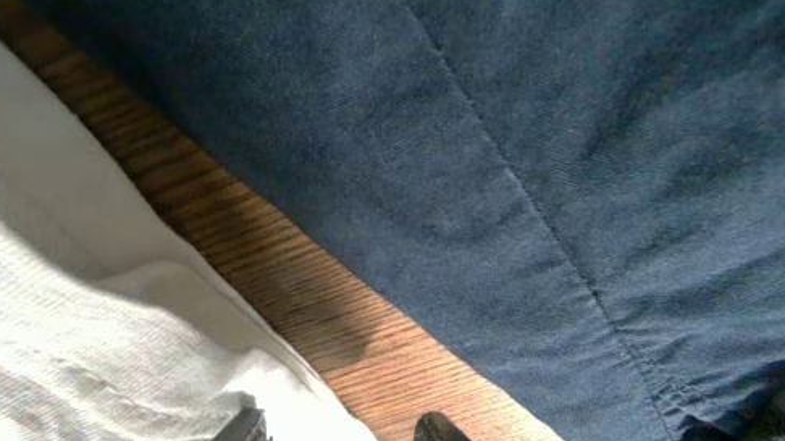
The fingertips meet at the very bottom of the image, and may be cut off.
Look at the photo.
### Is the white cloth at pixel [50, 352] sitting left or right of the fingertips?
Left.

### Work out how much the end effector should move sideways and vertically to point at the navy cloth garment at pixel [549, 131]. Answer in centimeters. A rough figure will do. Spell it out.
Right: three centimetres, up: six centimetres.

